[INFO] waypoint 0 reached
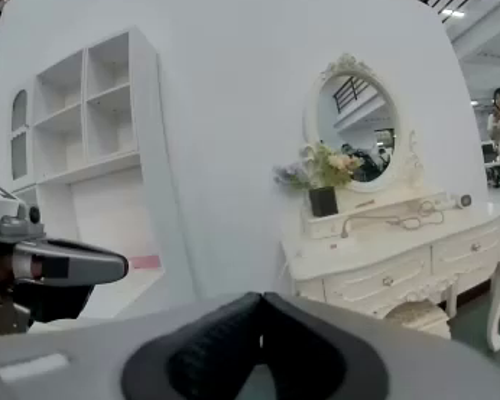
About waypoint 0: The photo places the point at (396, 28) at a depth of 91 cm.
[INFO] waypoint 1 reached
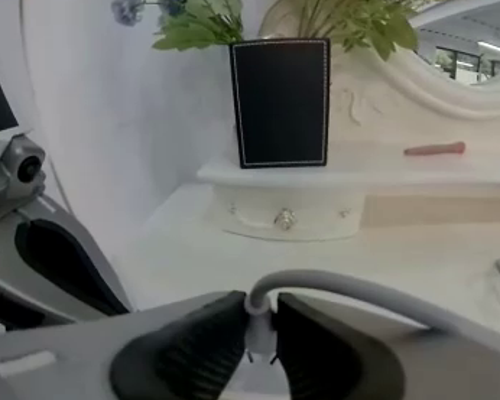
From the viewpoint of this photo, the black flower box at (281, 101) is 18 cm away.
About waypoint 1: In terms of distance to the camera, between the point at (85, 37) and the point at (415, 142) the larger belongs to the point at (85, 37).
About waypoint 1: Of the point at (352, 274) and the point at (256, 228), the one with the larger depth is the point at (256, 228).
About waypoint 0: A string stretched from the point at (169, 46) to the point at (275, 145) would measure 81 cm.
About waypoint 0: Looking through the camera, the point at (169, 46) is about 102 cm away.
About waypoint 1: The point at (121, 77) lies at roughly 36 cm from the camera.
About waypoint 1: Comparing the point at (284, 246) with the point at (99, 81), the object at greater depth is the point at (99, 81).
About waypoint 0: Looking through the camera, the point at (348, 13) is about 92 cm away.
